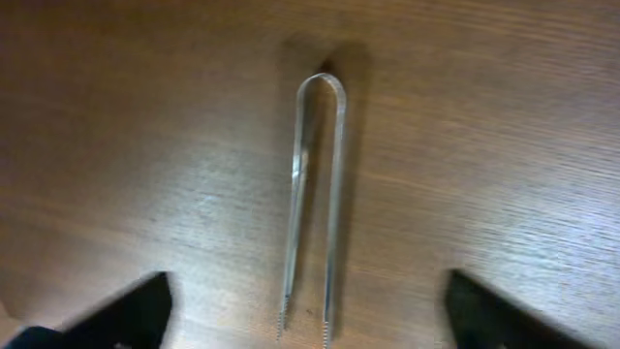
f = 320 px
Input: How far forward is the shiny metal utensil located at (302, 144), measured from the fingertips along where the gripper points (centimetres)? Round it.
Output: That'd be 10 centimetres.
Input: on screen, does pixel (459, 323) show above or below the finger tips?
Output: In the picture, pixel (459, 323) is below the finger tips.
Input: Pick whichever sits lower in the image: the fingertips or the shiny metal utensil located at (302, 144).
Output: The fingertips are lower in the image.
